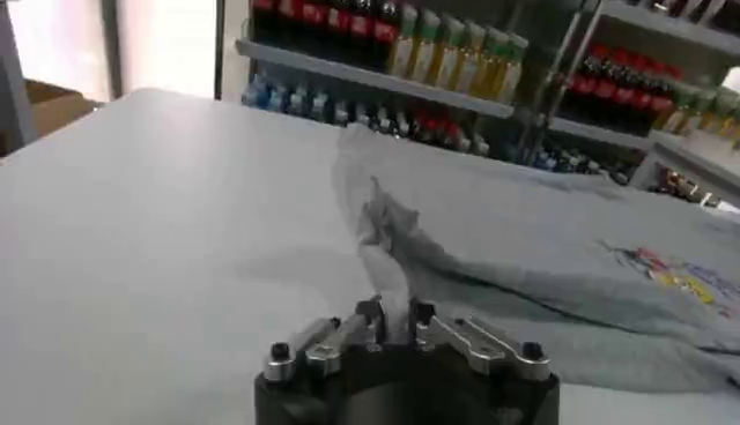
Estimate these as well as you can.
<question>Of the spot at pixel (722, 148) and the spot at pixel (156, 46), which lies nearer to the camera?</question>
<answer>The spot at pixel (722, 148)</answer>
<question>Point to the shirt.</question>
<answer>(555, 247)</answer>
